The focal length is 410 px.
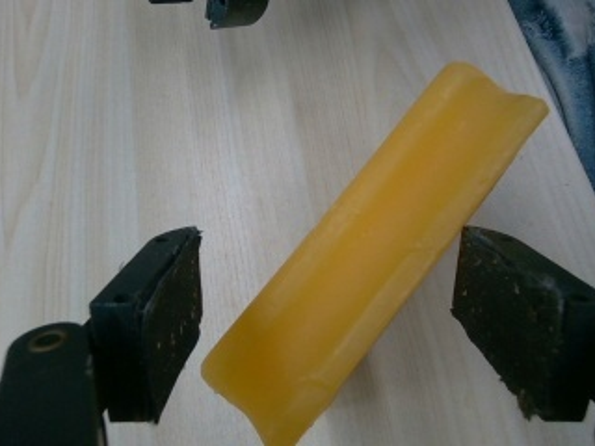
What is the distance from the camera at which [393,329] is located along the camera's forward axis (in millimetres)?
158

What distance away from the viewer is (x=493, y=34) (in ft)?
0.623

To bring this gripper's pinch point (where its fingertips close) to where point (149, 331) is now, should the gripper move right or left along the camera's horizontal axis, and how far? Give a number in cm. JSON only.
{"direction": "left", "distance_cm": 3.4}

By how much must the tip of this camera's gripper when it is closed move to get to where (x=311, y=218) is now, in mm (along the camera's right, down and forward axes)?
(-3, -10, 63)

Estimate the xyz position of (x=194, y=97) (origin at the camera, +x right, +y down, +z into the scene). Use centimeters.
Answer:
(-5.3, -6.4, 20.5)

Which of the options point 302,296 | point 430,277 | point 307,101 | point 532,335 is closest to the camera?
point 532,335

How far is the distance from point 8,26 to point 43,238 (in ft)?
0.473

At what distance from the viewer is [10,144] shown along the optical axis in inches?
8.42

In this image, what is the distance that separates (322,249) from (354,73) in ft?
0.415

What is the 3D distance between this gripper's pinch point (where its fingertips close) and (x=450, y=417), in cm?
8.5

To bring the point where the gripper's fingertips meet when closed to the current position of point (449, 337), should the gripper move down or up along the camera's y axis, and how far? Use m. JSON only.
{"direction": "down", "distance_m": 0.036}

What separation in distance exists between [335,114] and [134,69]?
0.372 feet

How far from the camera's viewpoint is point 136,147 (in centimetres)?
20.1

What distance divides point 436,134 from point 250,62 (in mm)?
135

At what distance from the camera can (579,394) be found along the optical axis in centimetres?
6.9

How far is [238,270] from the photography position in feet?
0.572

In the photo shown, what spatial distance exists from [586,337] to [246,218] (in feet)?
0.448

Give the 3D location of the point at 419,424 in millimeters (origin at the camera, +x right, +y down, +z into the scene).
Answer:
(45, 74, 147)

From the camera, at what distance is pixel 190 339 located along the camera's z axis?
0.292 feet

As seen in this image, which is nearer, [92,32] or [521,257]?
[521,257]

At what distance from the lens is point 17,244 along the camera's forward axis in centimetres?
19.5

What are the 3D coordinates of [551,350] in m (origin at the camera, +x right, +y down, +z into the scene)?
(0.043, 0.022, 0.068)

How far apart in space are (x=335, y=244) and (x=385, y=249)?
0.039 ft

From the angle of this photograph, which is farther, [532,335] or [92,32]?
[92,32]

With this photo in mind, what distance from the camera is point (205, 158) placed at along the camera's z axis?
19.3 cm

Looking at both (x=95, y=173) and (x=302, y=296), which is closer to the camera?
(x=302, y=296)

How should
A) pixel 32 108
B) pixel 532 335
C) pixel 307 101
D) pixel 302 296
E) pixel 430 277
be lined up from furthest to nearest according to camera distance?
pixel 32 108 > pixel 307 101 > pixel 430 277 > pixel 302 296 > pixel 532 335
